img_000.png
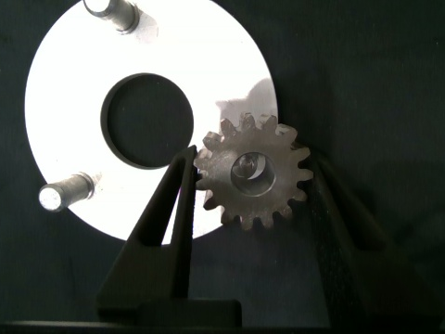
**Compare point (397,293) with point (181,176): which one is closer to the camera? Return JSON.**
{"estimate": "point (397,293)"}

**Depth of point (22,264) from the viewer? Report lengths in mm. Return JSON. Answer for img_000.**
{"estimate_mm": 184}

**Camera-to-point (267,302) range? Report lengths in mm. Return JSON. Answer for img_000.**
{"estimate_mm": 176}

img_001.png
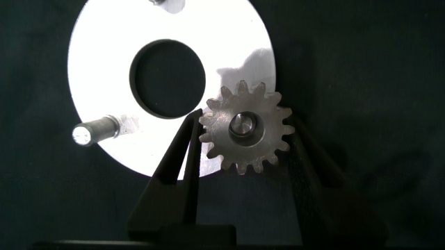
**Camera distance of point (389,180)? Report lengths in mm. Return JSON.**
{"estimate_mm": 146}

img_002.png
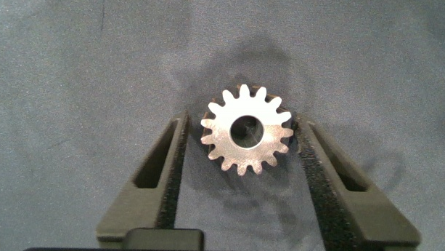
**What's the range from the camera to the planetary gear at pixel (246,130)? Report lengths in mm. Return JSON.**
{"estimate_mm": 124}

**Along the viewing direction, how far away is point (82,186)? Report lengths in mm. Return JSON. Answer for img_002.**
{"estimate_mm": 132}

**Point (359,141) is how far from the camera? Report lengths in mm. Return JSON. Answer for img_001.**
{"estimate_mm": 143}

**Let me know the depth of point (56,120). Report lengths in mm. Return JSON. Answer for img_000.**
{"estimate_mm": 159}

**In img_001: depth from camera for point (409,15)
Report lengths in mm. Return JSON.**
{"estimate_mm": 127}

